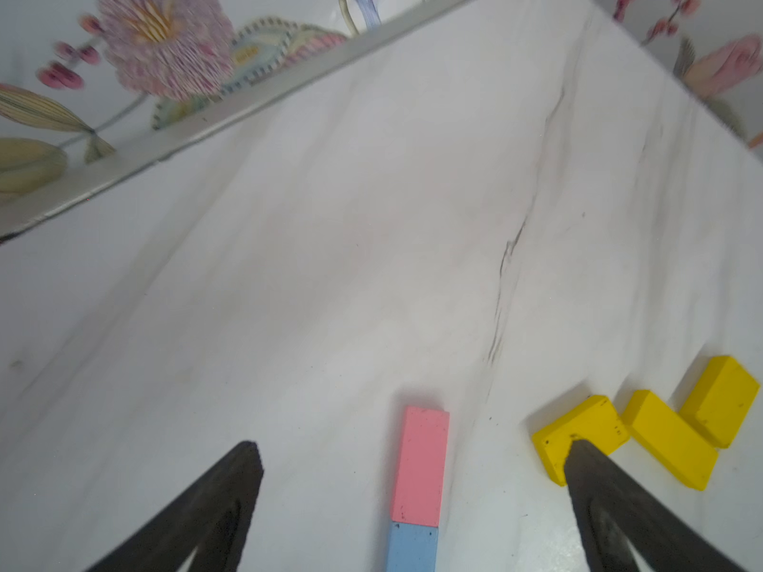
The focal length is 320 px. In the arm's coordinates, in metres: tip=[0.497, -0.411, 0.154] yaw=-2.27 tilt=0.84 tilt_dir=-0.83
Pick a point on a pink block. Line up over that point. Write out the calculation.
Pink block: at (420, 466)
Spot straight below the gripper: (387, 431)
Gap right in the image ≈ 0.019 m
Gap up in the image ≈ -0.018 m
Image right, in the arm's axes = (cos(yaw), sin(yaw)) = (cos(-2.27), sin(-2.27)) = (-0.644, -0.765)
Image up, in the arm's axes = (-sin(yaw), cos(yaw)) = (0.765, -0.644)
Move = gap right × image right + gap up × image up = 0.019 × (-0.644, -0.765) + (-0.018) × (0.765, -0.644) = (-0.026, -0.003) m
Target = tip + move = (0.497, -0.411) + (-0.026, -0.003) = (0.471, -0.414) m
Distance to move = √((-0.026)² + (-0.003)²) = 0.026 m
Lined up to begin with (within 0.02 m)? 0.026 ≥ 0.02, so no
